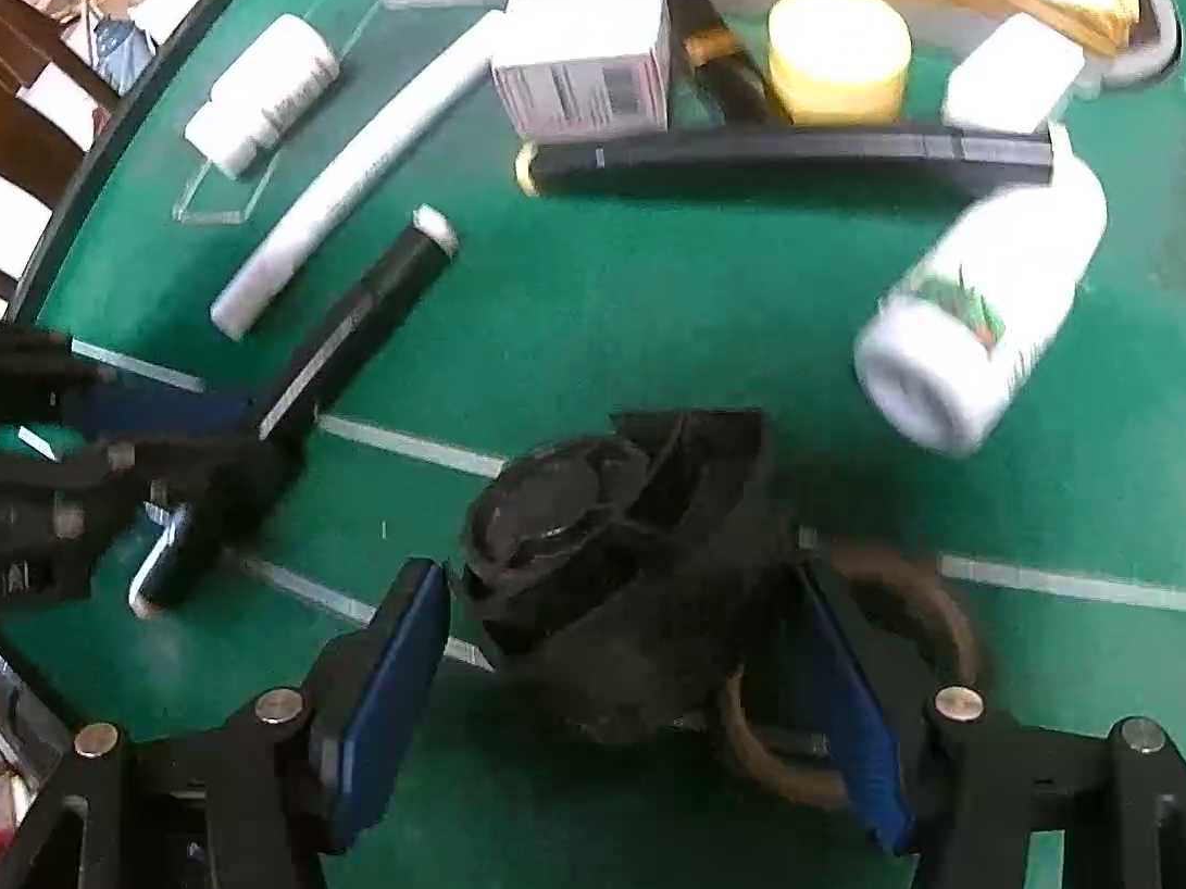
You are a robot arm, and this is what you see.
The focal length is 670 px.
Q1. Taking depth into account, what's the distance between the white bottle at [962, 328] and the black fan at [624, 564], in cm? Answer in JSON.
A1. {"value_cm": 7.6}

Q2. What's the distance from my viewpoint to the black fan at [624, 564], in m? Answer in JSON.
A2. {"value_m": 0.104}

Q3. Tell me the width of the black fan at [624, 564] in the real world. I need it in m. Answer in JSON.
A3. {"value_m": 0.054}

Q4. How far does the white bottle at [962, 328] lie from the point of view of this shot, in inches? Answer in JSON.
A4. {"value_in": 4.5}

